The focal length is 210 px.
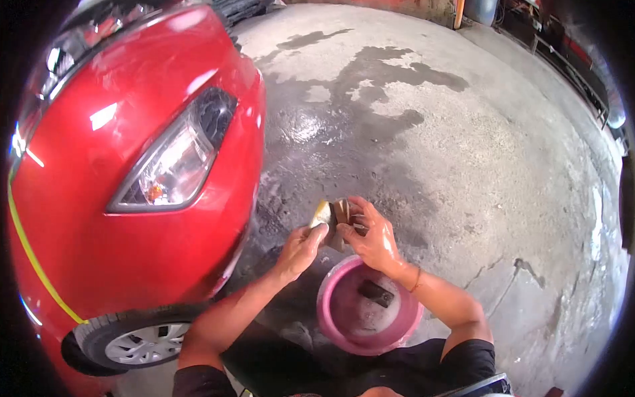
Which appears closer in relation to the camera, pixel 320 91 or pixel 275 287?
pixel 275 287

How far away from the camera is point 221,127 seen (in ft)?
1.22

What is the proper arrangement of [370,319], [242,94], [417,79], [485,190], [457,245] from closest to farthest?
[242,94] < [370,319] < [457,245] < [485,190] < [417,79]

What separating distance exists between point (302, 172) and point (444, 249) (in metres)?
0.70

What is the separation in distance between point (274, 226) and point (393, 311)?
0.57 meters

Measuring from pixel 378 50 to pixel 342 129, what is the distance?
1.05 m

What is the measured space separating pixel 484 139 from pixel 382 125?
629 mm

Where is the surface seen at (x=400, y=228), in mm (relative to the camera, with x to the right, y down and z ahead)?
(323, 117, 748)

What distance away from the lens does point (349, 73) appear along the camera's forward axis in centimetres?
123.4

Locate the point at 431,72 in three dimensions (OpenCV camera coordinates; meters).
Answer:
(0.839, -0.955, 1.144)

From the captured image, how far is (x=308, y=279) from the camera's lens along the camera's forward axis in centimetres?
73.8

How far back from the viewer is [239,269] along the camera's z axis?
2.670 ft

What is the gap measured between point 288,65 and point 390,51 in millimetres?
867

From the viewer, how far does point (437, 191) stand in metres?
0.78

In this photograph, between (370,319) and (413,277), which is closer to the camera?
(413,277)

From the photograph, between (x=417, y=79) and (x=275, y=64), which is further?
(x=275, y=64)

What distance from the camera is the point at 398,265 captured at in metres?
0.32

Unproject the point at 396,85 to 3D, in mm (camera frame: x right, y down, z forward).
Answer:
(502, -729, 1105)

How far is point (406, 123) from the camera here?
96.3 cm

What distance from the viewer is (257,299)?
31.1 centimetres

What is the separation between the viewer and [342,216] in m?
0.37

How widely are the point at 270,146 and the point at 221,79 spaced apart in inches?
29.11

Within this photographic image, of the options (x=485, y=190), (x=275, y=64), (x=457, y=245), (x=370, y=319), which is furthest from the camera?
(x=275, y=64)
